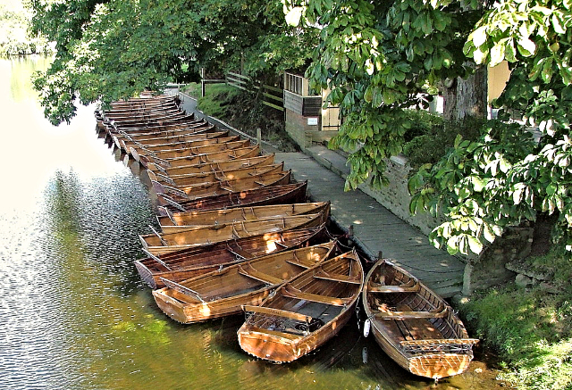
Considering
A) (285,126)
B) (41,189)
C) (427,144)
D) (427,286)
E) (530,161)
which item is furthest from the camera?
(285,126)

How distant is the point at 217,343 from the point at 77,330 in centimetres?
246

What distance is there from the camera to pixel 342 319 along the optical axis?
32.4ft

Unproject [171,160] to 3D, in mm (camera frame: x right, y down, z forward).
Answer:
(-3272, -993, 17750)

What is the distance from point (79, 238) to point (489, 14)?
38.2ft

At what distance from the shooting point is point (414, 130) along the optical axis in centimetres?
1509

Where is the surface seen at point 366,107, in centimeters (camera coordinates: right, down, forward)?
(110, -120, 851)

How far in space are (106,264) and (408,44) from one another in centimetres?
865

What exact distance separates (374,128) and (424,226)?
17.7ft

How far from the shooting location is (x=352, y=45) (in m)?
7.29

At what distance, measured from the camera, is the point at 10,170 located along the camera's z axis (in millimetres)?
21656

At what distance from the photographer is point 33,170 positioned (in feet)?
71.5

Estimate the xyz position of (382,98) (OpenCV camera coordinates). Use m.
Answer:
(1.19, -1.20, 7.73)

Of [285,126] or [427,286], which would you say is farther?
[285,126]

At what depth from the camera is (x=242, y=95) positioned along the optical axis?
29.4 m

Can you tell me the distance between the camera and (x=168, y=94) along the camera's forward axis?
120 ft

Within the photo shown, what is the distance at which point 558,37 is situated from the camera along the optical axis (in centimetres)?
622

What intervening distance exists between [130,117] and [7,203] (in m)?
8.37

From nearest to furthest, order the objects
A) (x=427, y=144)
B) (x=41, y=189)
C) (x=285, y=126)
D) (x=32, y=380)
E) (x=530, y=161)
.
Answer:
(x=530, y=161)
(x=32, y=380)
(x=427, y=144)
(x=41, y=189)
(x=285, y=126)

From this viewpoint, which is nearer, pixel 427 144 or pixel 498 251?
pixel 498 251

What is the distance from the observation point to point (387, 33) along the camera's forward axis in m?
7.74

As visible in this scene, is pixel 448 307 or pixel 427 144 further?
pixel 427 144

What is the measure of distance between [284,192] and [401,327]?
6.61 meters
